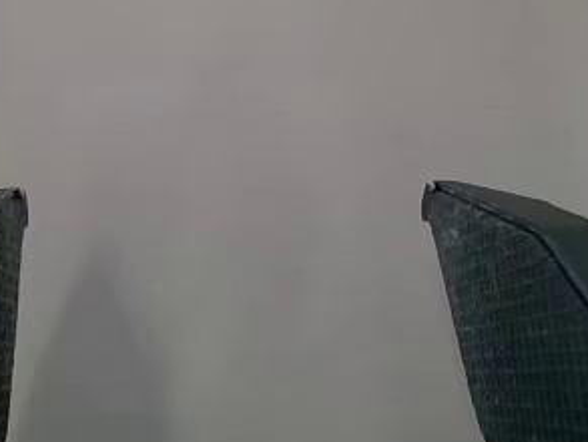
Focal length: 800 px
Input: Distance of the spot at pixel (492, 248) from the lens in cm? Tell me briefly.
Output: Looks like 8.9 cm.
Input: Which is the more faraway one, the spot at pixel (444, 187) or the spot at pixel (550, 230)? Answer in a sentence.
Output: The spot at pixel (444, 187) is deeper.
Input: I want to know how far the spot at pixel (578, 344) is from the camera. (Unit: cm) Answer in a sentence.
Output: The camera is 7.3 cm from the spot at pixel (578, 344).
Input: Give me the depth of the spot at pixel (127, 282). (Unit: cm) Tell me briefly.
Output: 12.3 cm.
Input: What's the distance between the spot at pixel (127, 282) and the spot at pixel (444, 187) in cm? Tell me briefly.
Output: 5.0 cm or so.
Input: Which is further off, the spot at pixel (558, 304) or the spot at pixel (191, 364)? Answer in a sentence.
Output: The spot at pixel (191, 364) is farther.
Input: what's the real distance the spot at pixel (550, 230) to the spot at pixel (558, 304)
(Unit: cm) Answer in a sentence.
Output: That's roughly 0.8 cm.
